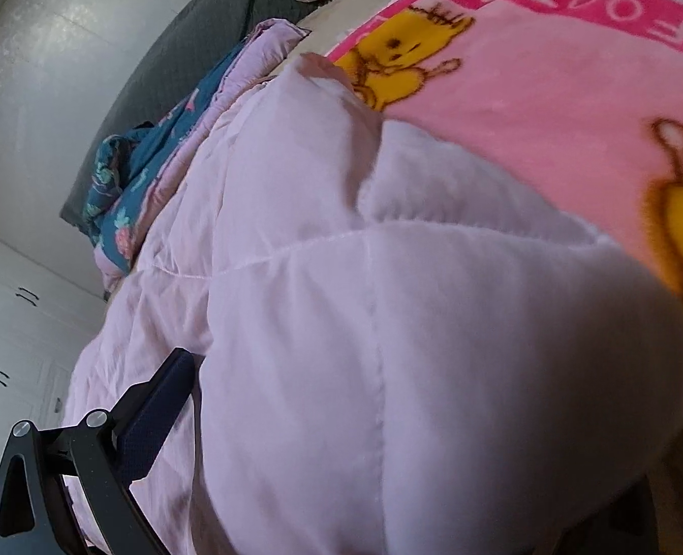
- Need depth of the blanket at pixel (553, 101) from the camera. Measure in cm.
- ~11.0 centimeters
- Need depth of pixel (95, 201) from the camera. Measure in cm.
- ~111.5 centimeters
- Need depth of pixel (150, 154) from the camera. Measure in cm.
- ~106.5 centimeters
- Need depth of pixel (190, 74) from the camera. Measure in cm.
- ~132.0 centimeters
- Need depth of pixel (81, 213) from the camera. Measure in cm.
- ~158.1 centimeters
